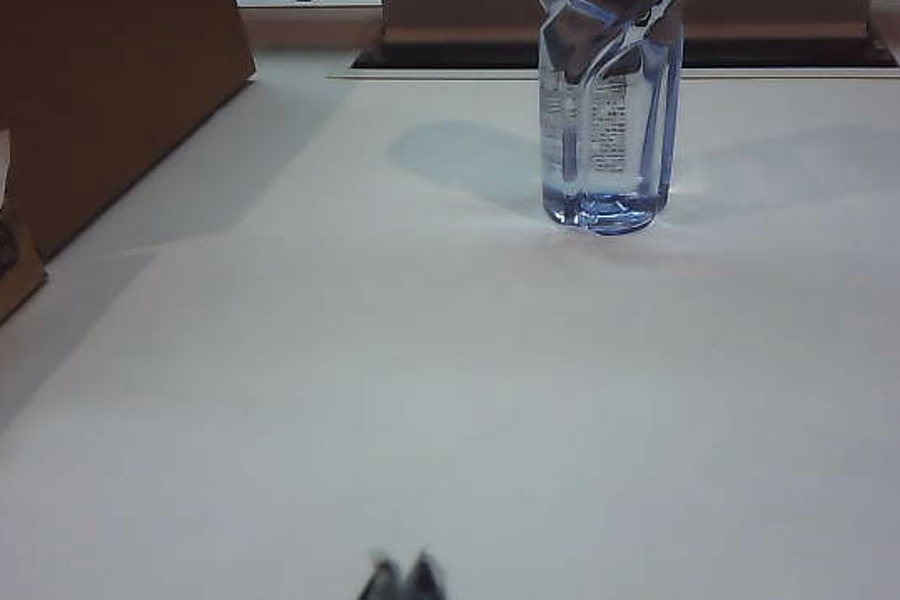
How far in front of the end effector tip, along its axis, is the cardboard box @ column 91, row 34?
13.0 inches forward.

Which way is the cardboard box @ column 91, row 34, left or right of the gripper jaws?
The answer is left.

